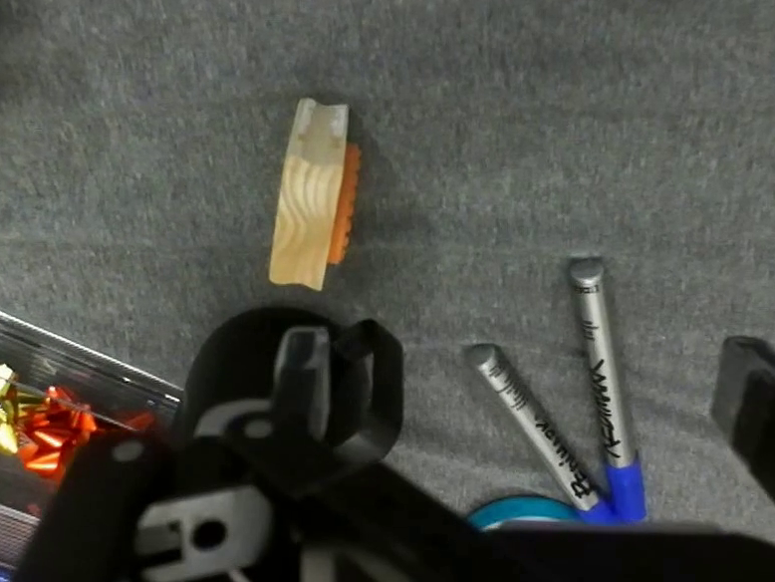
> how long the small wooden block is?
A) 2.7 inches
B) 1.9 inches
A
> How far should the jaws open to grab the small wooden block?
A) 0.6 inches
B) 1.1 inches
B
